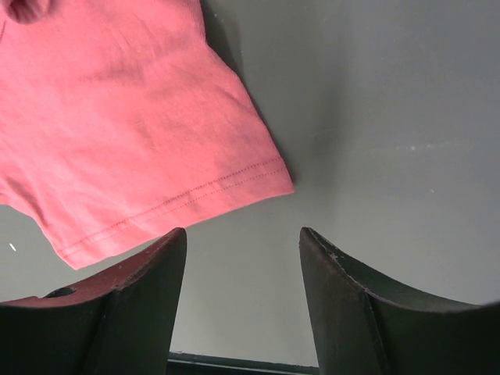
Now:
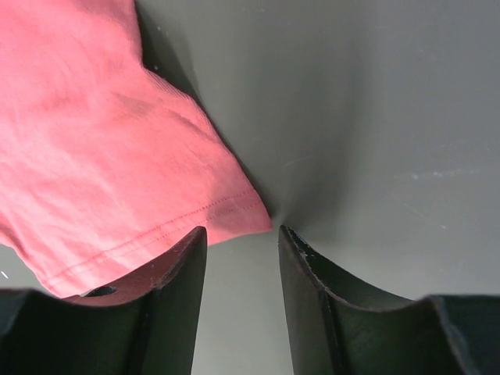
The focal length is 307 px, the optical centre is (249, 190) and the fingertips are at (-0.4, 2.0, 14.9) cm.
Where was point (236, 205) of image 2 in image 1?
[263, 170]
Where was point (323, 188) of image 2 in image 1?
[340, 156]
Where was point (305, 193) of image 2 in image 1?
[325, 160]
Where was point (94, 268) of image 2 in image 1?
[116, 234]
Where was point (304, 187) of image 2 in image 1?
[324, 155]
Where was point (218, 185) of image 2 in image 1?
[249, 153]
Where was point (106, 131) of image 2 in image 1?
[152, 102]
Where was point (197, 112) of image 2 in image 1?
[240, 87]
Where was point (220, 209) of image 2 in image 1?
[248, 175]
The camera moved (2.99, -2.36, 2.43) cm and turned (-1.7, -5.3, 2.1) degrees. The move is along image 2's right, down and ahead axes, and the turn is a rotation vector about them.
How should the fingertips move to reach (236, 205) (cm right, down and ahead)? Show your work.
In image 1: (263, 170)
Lens distortion: small
Without the rotation = (263, 170) rotated by (1.7, 5.3, -2.1) degrees = (291, 160)
Disparity in x = 291 - 236 = 55 px
Pixels from centre = 291 - 249 = 42 px
Depth = (focal length * move right - pixels from centre * move ahead) / disparity = (307 * 2.99 - 42 * 2.43) / 55 = (917.93 - 102.06) / 55 = 815.87 / 55 = 14.8 cm
Right of the camera = (x - centre x) * depth / focal length = (236 - 249) * 14.8 / 307 = -0.6 cm
Down from the camera = (y - centre y) * depth / focal length = (205 - 190) * 14.8 / 307 = 0.7 cm
Offset = (right, down, depth) - fingertips = (-0.6, 0.7, 14.8) - (-0.4, 2.0, 14.9) = (-0.2, -1.3, -0.1) cm
Between the fingers? maybe
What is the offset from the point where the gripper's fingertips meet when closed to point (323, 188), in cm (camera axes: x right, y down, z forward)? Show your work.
In image 1: (340, 156)
Lens distortion: small
Without the rotation = (340, 156) rotated by (1.7, 5.3, -2.1) degrees = (371, 142)
Disparity in x = 371 - 323 = 48 px
Pixels from centre = 371 - 249 = 122 px
Depth = (focal length * move right - pixels from centre * move ahead) / disparity = (307 * 2.99 - 122 * 2.43) / 48 = (917.93 - 296.46) / 48 = 621.47 / 48 = 12.9 cm
Right of the camera = (x - centre x) * depth / focal length = (323 - 249) * 12.9 / 307 = 3.1 cm
Down from the camera = (y - centre y) * depth / focal length = (188 - 190) * 12.9 / 307 = -0.1 cm
Offset = (right, down, depth) - fingertips = (3.1, -0.1, 12.9) - (-0.4, 2.0, 14.9) = (3.5, -2.1, -2.0) cm
Between the fingers? no
